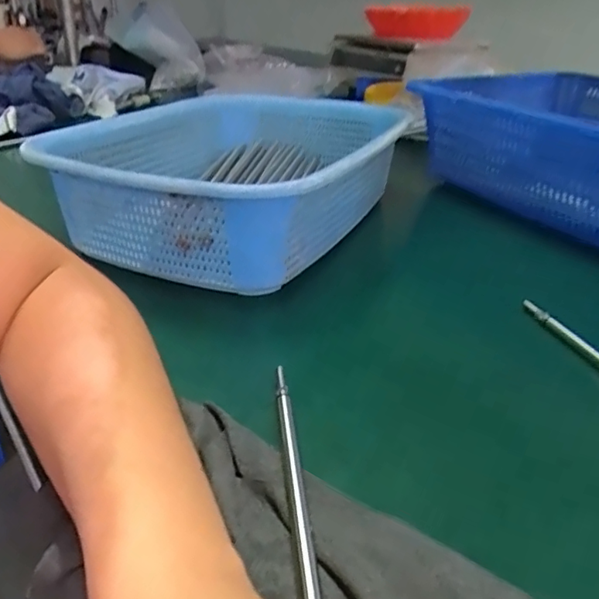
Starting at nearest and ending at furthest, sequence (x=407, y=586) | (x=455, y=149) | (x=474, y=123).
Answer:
(x=407, y=586) → (x=474, y=123) → (x=455, y=149)

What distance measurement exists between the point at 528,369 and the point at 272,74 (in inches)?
26.44

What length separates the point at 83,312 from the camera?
252mm

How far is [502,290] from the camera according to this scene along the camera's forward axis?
0.611 m

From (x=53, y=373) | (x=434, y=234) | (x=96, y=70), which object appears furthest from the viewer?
(x=96, y=70)

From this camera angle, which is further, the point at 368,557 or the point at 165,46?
the point at 165,46

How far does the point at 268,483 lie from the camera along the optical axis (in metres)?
0.241

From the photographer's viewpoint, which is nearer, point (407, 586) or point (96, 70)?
point (407, 586)

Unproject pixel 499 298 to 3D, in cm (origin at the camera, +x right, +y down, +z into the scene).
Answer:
(21.9, -0.1, 61.6)

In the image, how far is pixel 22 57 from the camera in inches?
41.55

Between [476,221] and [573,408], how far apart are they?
0.708 feet

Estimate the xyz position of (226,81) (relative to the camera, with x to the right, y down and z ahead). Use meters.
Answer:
(-0.129, -0.383, 0.989)

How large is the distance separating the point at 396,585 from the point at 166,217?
10.43 inches

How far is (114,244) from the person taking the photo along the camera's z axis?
412 mm

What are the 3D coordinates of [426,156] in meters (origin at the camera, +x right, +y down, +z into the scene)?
(0.139, -0.155, 0.612)

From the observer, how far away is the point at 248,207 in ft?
1.133

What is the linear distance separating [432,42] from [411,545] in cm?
70.0

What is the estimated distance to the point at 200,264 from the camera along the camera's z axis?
391 mm

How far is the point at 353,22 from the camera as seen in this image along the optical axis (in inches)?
35.12

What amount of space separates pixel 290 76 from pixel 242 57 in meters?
0.128

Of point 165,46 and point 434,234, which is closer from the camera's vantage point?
point 434,234

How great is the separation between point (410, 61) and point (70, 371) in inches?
30.11

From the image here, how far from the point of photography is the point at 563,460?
0.606 m
